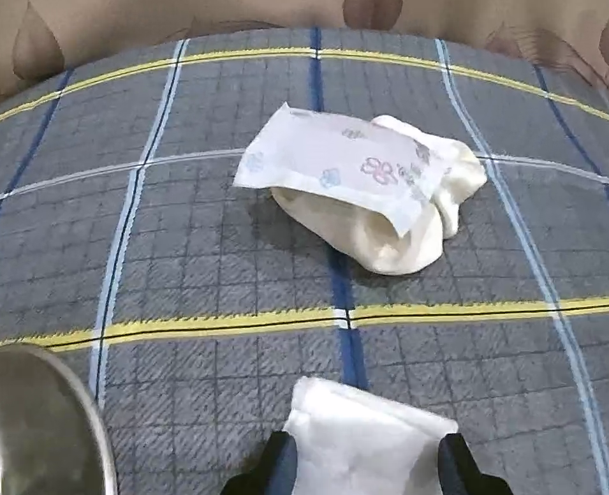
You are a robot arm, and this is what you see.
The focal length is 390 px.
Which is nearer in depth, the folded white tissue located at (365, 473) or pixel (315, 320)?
Going with the folded white tissue located at (365, 473).
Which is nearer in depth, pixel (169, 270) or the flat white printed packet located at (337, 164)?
Going with the flat white printed packet located at (337, 164).
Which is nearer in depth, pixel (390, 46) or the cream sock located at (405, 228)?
Going with the cream sock located at (405, 228).
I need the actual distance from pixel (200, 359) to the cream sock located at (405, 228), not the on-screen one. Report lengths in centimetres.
~8.8 centimetres
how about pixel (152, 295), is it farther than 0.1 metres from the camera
yep
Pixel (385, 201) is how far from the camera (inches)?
The camera is 4.9 inches from pixel (385, 201).
